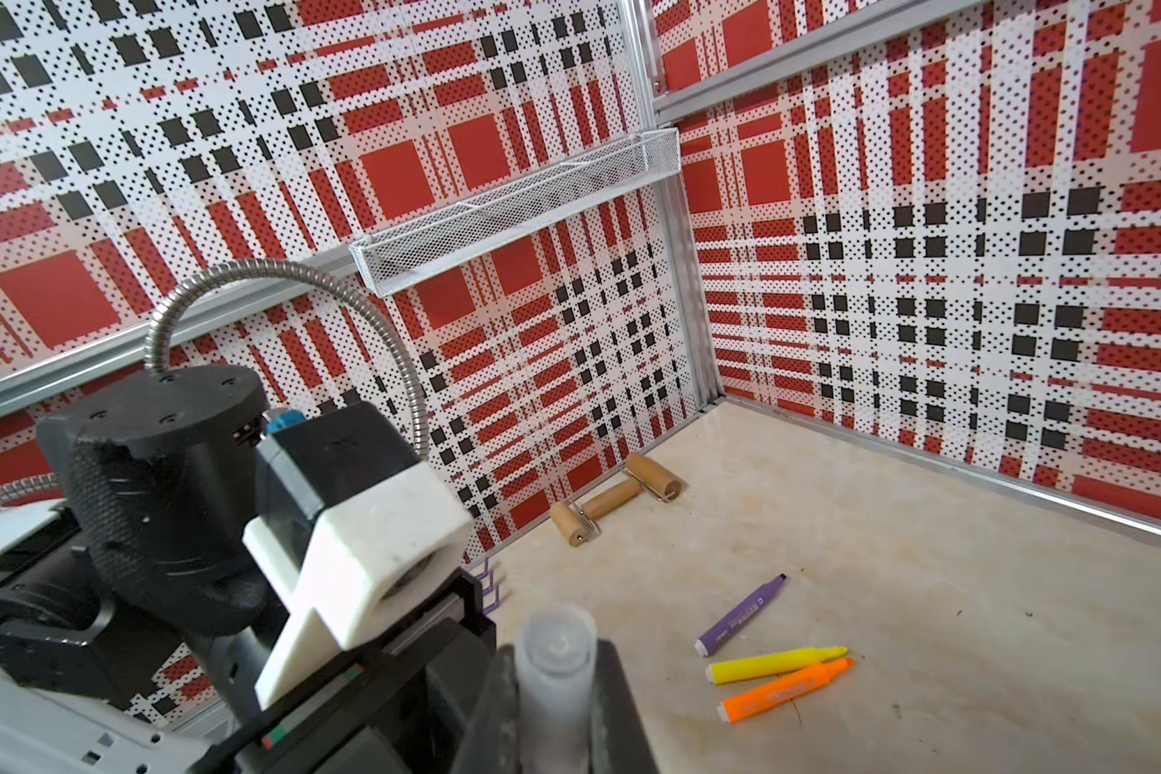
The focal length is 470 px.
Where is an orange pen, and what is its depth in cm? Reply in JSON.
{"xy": [805, 681], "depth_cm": 39.9}
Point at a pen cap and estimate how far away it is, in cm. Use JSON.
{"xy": [558, 637], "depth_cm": 8.2}
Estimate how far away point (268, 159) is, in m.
0.51
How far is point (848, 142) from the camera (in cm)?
52.2
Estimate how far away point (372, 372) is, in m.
0.62
